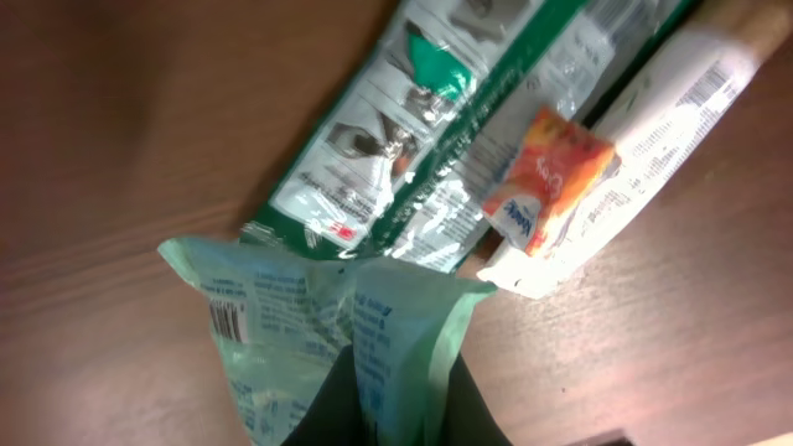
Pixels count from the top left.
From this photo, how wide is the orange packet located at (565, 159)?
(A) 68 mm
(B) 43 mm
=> B
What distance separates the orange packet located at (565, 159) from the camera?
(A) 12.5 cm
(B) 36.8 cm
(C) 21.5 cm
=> C
